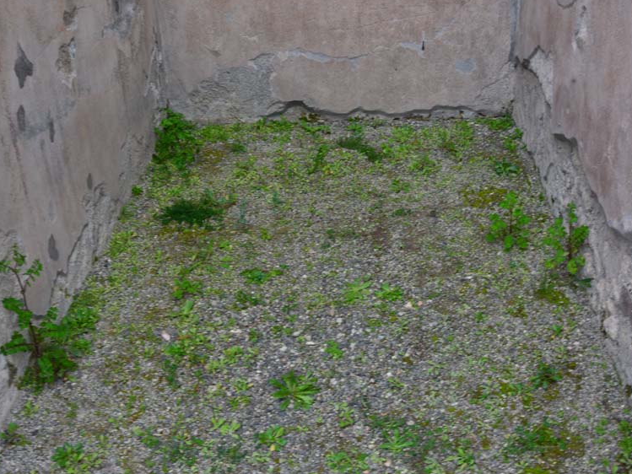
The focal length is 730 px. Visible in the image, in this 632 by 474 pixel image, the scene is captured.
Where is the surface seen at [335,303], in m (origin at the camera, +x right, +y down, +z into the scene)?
(0.08, 0.29, 3.22)

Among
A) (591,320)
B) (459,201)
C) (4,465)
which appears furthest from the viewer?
(459,201)

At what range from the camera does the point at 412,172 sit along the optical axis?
4104 mm

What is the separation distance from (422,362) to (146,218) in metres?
1.72

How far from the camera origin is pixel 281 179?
4108 millimetres

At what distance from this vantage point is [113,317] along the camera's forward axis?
3.17 m

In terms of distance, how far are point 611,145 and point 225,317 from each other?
1.71 meters

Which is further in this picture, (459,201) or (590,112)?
(459,201)

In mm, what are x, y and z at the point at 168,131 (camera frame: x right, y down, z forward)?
(-917, -652, 4473)

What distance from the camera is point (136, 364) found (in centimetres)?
293

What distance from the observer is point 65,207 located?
10.3 feet

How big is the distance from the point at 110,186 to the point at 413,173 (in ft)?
5.42

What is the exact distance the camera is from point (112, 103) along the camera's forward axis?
3.65 m

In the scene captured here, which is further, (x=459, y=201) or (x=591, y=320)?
(x=459, y=201)

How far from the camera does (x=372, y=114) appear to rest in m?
4.68

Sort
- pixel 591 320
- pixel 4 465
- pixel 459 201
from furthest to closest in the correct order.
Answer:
1. pixel 459 201
2. pixel 591 320
3. pixel 4 465

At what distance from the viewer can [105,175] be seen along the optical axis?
11.8 feet

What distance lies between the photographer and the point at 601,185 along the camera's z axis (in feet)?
9.71

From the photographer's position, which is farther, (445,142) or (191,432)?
(445,142)

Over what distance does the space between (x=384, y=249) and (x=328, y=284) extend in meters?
0.37

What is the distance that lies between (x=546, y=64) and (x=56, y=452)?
2.97 metres

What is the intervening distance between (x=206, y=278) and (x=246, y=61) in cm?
172

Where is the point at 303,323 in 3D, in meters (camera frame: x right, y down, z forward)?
(-0.05, 0.37, 3.12)
